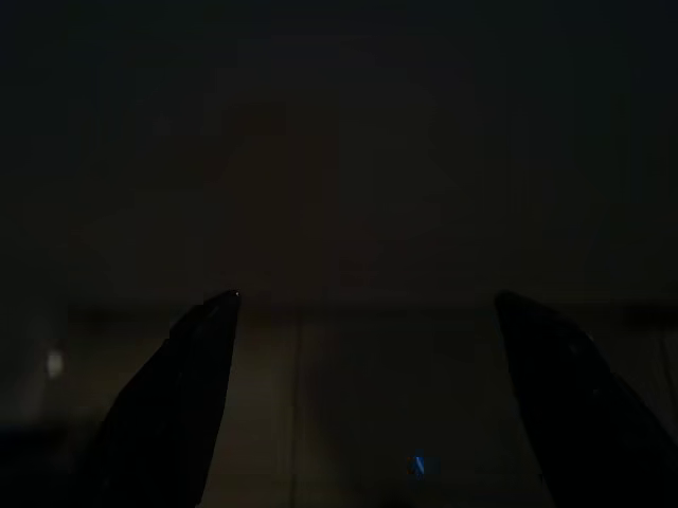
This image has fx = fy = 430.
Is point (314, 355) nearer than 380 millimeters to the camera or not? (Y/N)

N

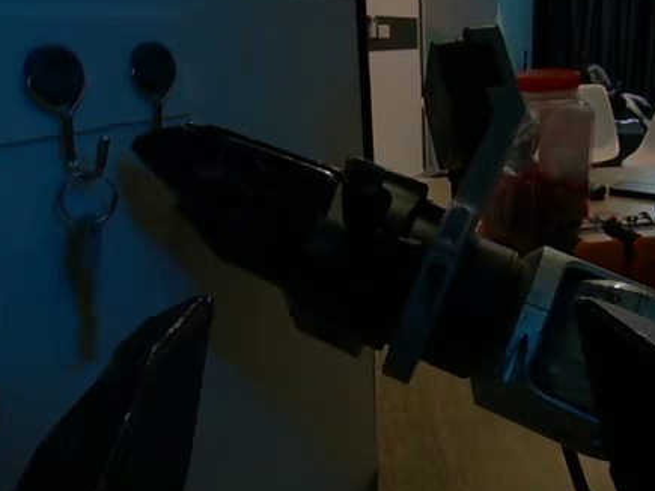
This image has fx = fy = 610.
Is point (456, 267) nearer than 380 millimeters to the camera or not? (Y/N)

Y

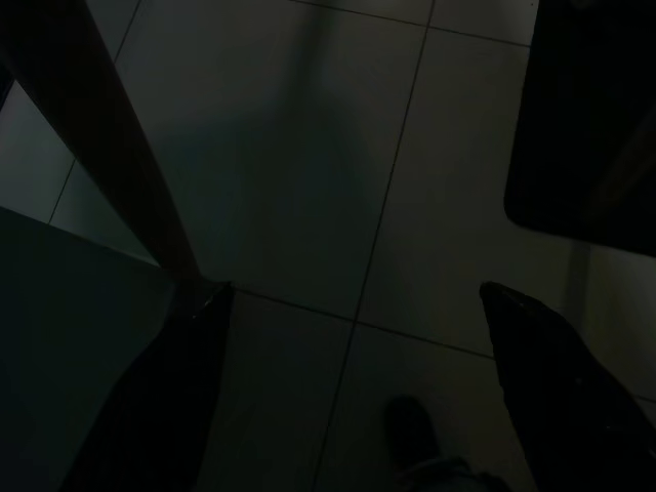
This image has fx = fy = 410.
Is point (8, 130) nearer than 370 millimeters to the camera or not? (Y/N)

N

